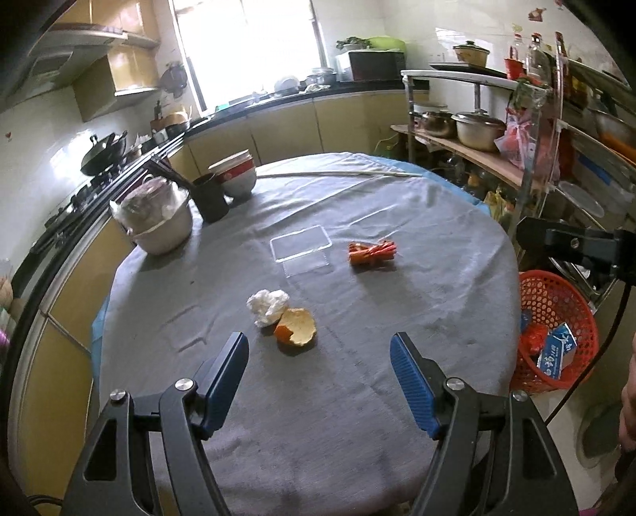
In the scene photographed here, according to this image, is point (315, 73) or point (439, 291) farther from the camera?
point (315, 73)

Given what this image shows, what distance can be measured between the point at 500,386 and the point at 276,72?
2324 mm

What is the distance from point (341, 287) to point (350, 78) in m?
1.75

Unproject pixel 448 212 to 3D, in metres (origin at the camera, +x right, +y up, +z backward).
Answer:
(0.247, 0.113, -0.407)

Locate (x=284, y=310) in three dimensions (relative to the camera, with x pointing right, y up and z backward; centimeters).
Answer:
(-4.2, -4.8, -30.1)

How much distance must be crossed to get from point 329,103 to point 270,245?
136.7 cm

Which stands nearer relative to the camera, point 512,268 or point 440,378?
point 440,378

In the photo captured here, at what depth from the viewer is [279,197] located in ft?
1.84

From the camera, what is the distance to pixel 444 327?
0.26 metres

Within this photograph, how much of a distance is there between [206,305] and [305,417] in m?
0.23

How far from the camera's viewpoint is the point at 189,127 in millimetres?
1457

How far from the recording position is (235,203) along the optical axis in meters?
0.59

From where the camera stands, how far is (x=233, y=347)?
0.10 m

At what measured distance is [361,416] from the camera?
211mm

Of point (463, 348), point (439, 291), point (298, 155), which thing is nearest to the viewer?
point (463, 348)

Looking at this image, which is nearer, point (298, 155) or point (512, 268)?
point (512, 268)

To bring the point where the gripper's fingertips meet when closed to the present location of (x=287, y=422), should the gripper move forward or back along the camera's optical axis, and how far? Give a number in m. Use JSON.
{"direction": "forward", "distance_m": 0.088}

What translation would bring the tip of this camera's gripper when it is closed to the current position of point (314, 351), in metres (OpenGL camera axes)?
(-0.004, -0.058, -0.143)

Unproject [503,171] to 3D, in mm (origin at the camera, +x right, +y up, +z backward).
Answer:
(575, 312, -547)

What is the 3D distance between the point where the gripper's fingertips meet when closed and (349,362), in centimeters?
14.7

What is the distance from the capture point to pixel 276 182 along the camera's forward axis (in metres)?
0.63

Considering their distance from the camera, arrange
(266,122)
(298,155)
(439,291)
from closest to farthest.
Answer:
1. (439,291)
2. (266,122)
3. (298,155)

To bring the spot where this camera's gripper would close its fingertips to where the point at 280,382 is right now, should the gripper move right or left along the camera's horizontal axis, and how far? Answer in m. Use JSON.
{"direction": "left", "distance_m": 0.042}

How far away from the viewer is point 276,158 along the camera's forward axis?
4.882 ft

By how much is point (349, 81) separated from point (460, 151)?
1220 mm

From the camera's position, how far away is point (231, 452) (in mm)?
197

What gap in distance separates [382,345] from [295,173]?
54.5cm
